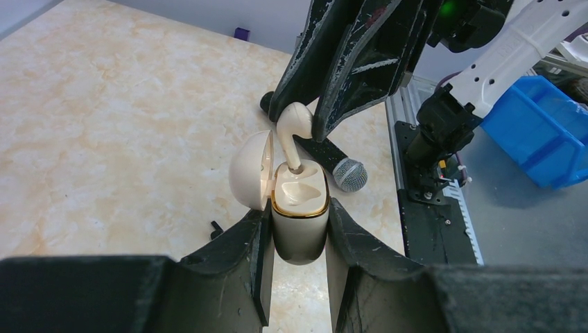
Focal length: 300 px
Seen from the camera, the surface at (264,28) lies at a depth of 0.733 m.
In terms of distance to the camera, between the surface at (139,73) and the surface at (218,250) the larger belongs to the surface at (139,73).
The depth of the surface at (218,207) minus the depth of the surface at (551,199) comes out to -0.196 m.
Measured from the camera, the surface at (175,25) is 0.654 m away.
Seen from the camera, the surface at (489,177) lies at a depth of 0.597 m.
